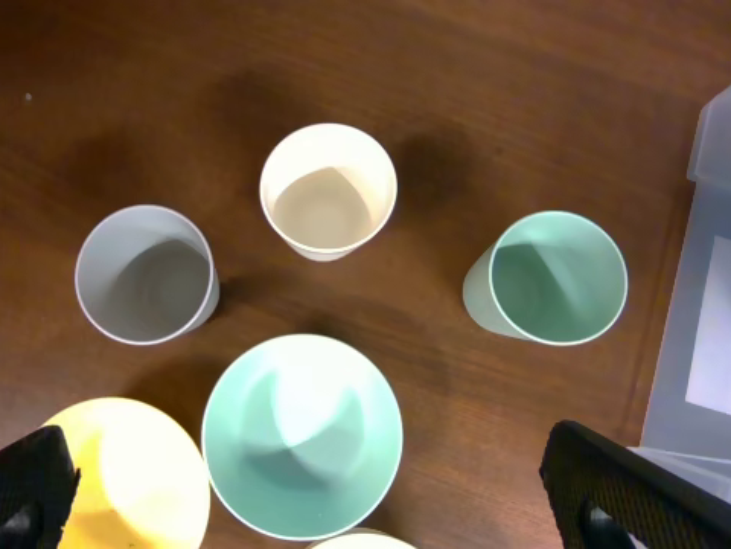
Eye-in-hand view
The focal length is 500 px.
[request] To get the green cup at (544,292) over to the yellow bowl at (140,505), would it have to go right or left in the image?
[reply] Left.
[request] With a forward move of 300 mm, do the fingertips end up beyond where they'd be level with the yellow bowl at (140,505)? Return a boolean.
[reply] True
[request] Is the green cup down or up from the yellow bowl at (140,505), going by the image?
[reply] Up.
